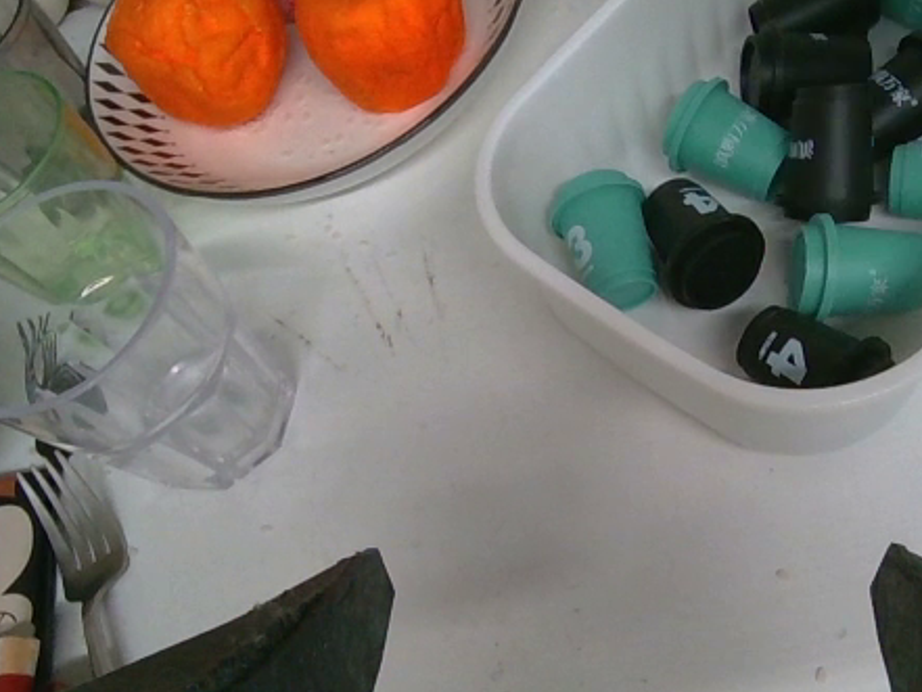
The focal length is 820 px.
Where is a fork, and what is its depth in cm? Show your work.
Pixel: (84, 532)
Edge pixels: (62, 570), (126, 545)
Size in pixels = sqrt((126 - 62)^2 + (570 - 545)^2) = 69 px
Actual size ≈ 2.5 cm
Depth = focal length * actual size / size in pixels = 820 * 2.5 / 69 = 29.7 cm
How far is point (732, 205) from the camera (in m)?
0.31
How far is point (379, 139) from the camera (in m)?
0.35
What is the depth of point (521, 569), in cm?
27.5
